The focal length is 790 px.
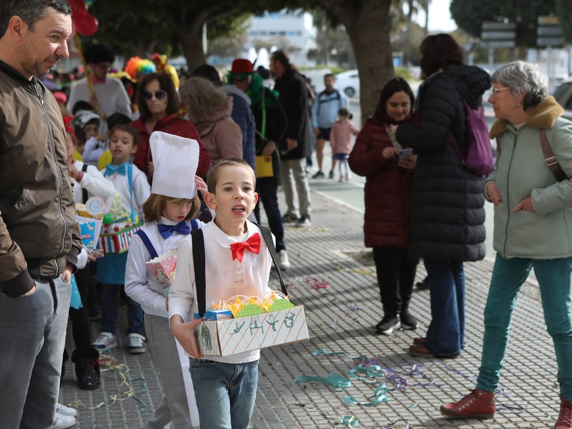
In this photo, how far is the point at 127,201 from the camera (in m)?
5.53

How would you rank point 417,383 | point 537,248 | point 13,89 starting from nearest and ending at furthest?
point 13,89
point 537,248
point 417,383

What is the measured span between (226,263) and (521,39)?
5279cm

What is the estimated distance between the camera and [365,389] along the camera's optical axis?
16.2ft

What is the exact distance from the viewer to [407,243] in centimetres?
592

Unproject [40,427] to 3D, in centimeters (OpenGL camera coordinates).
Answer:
(-101, -88, -322)

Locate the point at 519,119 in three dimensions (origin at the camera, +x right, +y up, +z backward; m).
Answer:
(1.28, 0.52, -4.32)

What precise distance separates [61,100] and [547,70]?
38376 millimetres

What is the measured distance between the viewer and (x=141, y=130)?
235 inches

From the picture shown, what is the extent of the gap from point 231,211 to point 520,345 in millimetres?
3509

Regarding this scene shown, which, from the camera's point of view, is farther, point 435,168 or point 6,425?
point 435,168

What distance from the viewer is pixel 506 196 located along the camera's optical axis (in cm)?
442

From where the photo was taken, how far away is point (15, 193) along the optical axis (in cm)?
279

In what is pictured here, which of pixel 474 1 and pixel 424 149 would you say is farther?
pixel 474 1

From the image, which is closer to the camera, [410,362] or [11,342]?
[11,342]

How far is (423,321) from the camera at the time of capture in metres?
6.36

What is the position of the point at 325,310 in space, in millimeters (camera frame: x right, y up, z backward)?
(335, -818, -6696)

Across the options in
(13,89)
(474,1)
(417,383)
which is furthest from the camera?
(474,1)

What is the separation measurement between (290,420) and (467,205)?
192 centimetres

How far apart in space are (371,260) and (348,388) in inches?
144

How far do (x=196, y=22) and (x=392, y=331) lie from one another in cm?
1564

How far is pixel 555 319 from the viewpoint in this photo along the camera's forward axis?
4.25m

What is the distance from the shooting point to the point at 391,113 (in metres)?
5.95
